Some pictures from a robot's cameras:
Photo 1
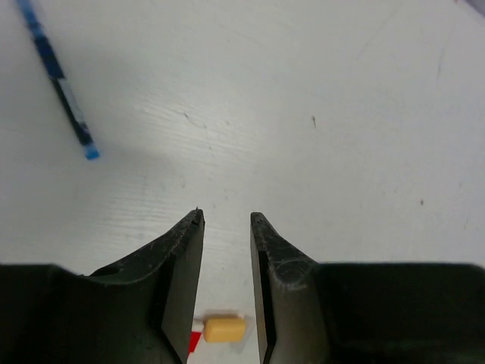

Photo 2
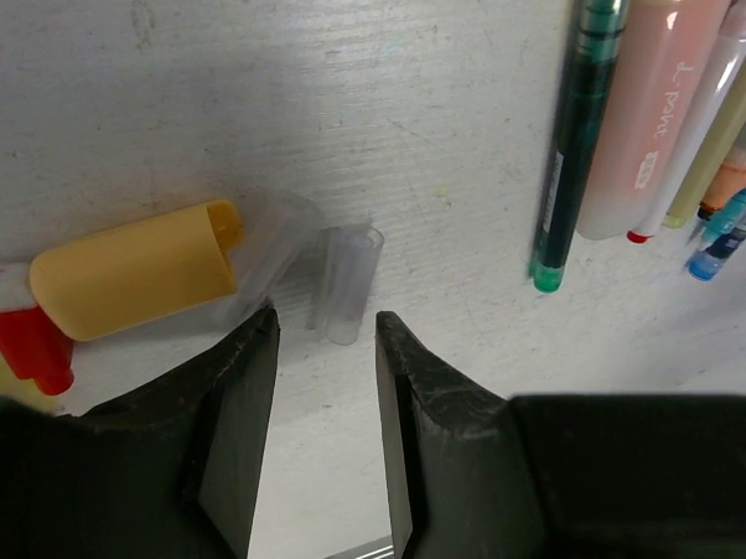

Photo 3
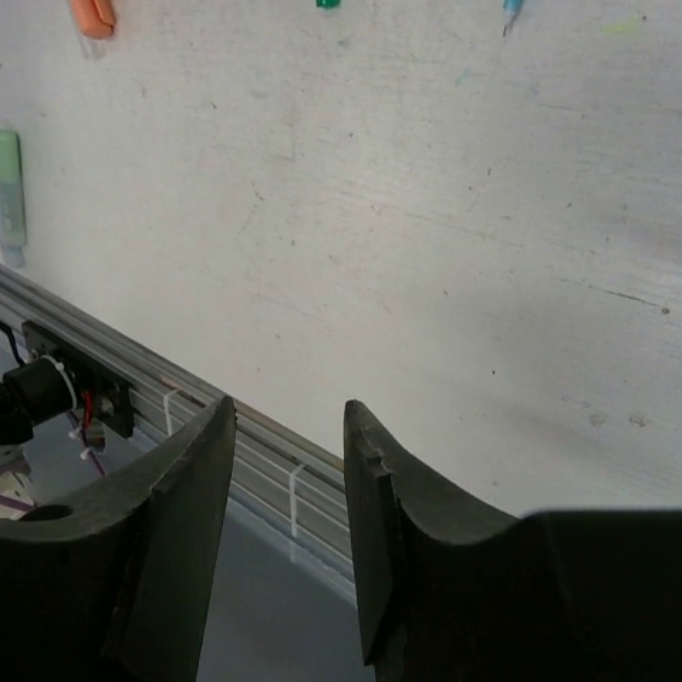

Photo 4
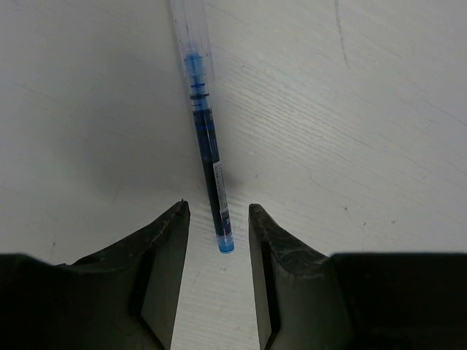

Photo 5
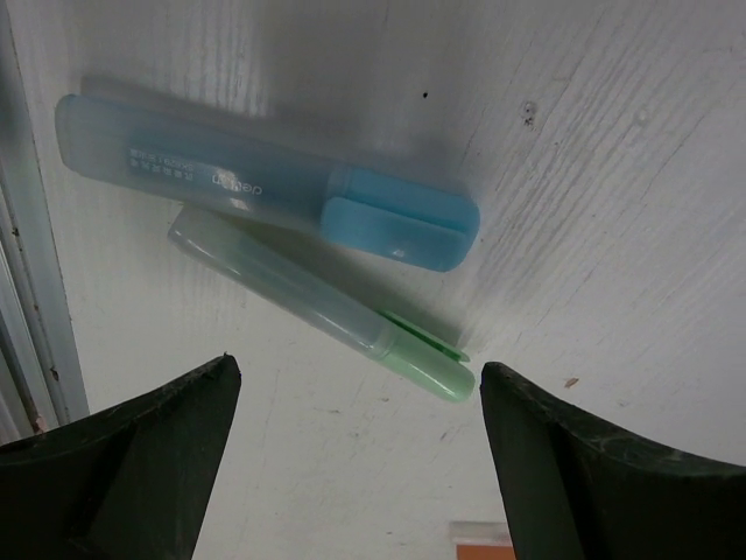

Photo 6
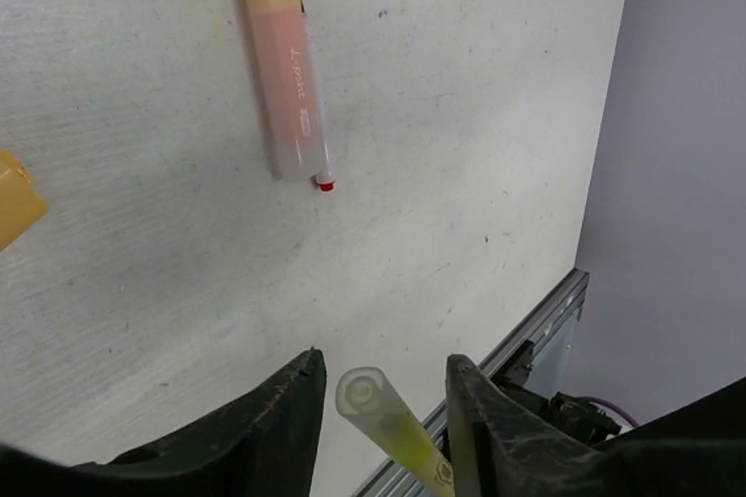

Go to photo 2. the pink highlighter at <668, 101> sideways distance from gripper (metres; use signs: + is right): 0.086
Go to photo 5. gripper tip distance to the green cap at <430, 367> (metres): 0.032
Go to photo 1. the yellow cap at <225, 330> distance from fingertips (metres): 0.194
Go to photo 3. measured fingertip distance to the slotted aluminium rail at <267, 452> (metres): 0.278
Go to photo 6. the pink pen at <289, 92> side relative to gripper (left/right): left
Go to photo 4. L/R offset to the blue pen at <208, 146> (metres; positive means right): -0.005
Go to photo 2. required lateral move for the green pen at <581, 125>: right
